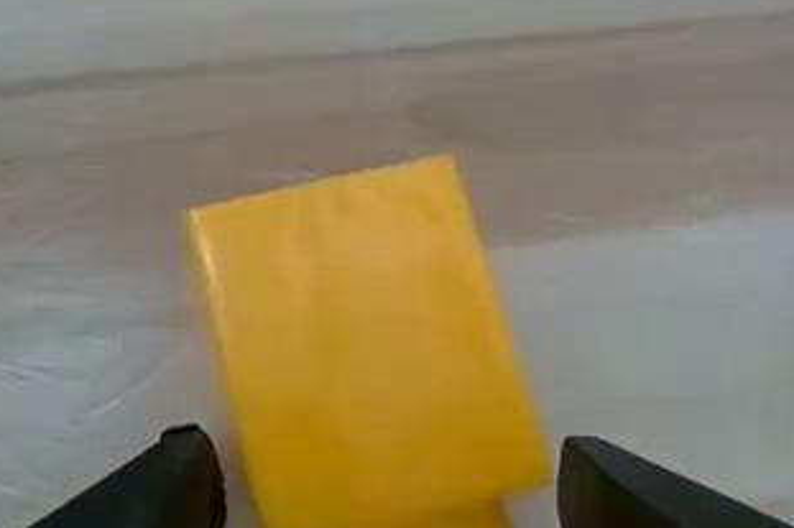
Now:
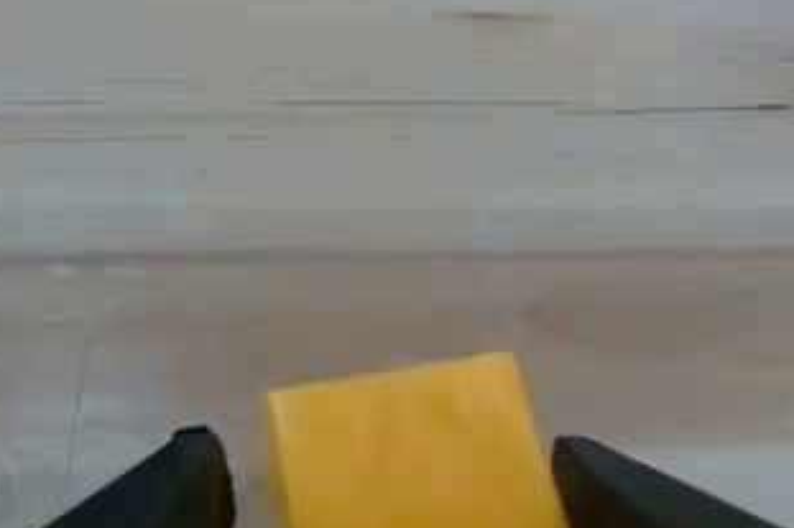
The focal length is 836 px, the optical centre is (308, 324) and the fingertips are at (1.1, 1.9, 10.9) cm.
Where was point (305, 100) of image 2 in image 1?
out of view
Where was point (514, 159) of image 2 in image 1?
out of view
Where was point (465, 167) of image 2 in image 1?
out of view
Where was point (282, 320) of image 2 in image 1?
[160, 144]
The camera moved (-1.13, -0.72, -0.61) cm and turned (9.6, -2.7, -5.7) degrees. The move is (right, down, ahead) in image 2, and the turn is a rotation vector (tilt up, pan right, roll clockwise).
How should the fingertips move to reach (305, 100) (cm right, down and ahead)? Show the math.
Match in image 1: out of view, so can't triangulate
Depth ≈ 15.4 cm
Right of the camera = (x - centre x) × depth / focal length = (305 - 308) × 15.4 / 836 = -0.1 cm
Down from the camera = (y - centre y) × depth / focal length = (100 - 324) × 15.4 / 836 = -4.1 cm
From the fingertips = (right, down, depth) - fingertips = (-0.1, -4.1, 15.4) - (1.1, 1.9, 10.9) = (-1.2, -6.0, 4.5) cm
Would closing now pinch that exact spot? no
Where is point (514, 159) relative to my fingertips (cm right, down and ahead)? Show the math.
Match in image 1: out of view, so can't triangulate
Depth ≈ 15.4 cm
Right of the camera = (x - centre x) × depth / focal length = (514 - 308) × 15.4 / 836 = 3.8 cm
Down from the camera = (y - centre y) × depth / focal length = (159 - 324) × 15.4 / 836 = -3.0 cm
From the fingertips = (right, down, depth) - fingertips = (3.8, -3.0, 15.4) - (1.1, 1.9, 10.9) = (2.7, -4.9, 4.5) cm
Would closing now pinch that exact spot? no
